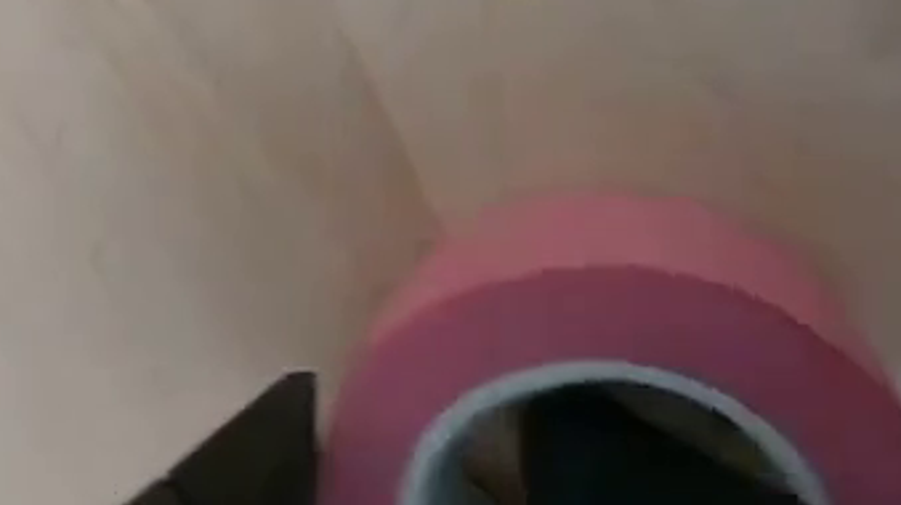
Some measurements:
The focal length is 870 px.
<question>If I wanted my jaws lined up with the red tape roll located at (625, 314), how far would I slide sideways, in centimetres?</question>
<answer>Right: 1.5 cm</answer>
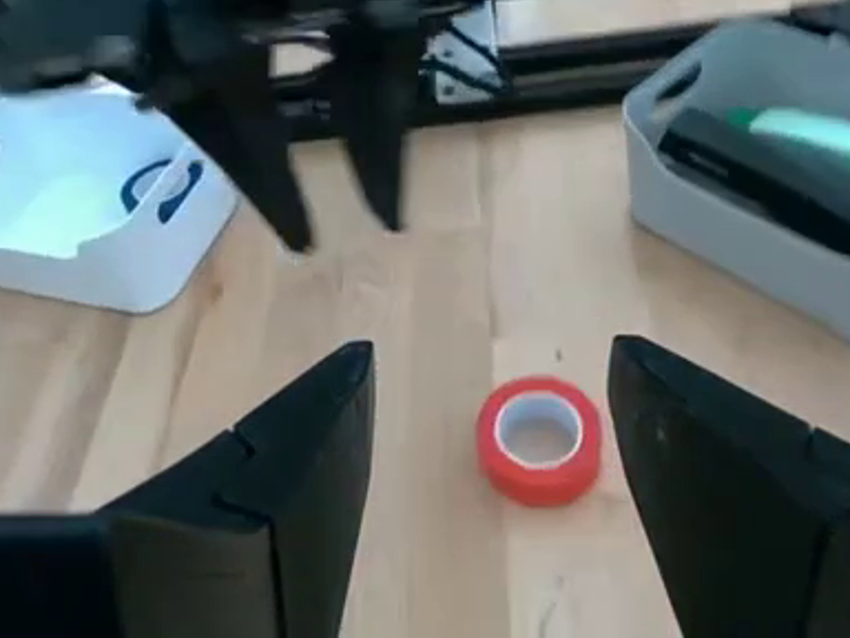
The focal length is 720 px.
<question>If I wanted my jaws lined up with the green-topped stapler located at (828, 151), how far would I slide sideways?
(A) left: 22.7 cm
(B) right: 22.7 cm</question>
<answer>(B)</answer>
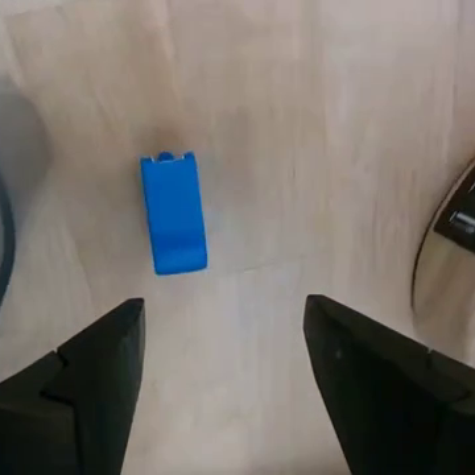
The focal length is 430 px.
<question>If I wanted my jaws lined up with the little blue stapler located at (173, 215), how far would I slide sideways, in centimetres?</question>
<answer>Left: 1.3 cm</answer>
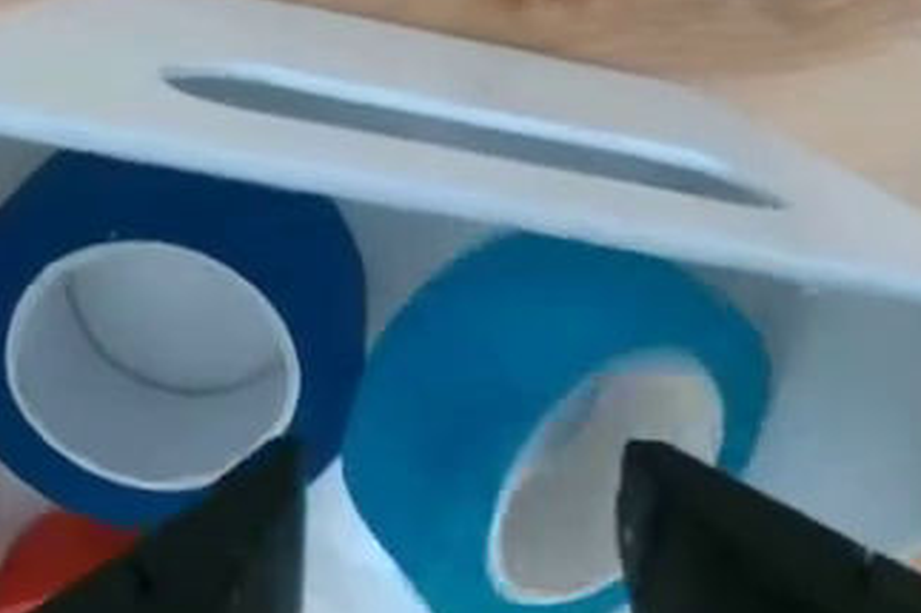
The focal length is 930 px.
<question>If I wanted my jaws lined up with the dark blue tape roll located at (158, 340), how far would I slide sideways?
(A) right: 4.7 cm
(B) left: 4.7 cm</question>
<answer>(B)</answer>
